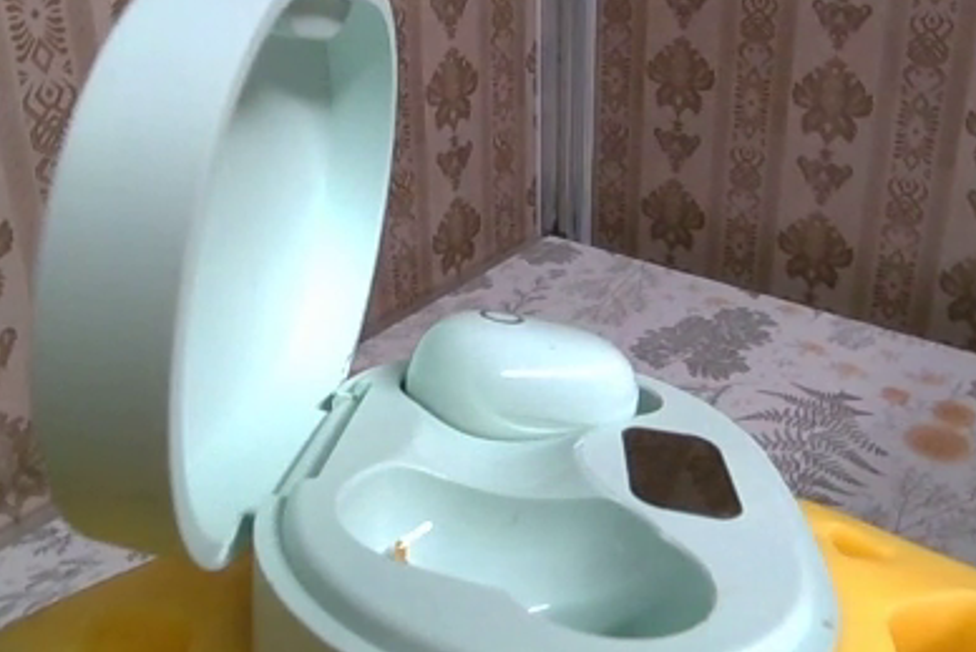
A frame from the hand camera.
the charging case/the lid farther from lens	The lid
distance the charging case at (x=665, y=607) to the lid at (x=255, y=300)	44 millimeters
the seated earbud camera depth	82 millimeters
